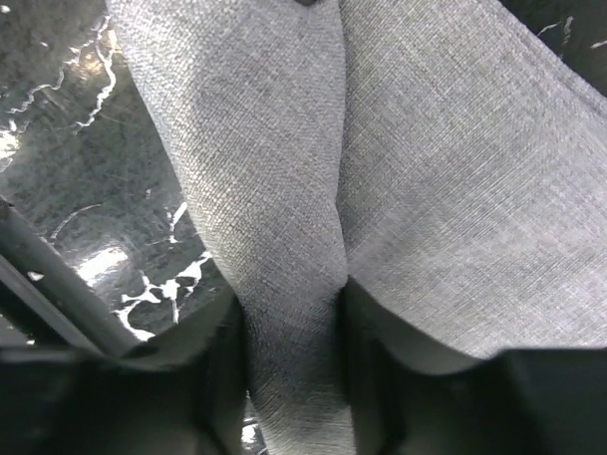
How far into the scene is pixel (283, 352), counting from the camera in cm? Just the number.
11.7

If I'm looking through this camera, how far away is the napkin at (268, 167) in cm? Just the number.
10.3

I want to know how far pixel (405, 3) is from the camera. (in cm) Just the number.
11.2

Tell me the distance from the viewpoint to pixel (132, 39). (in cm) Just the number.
9.7

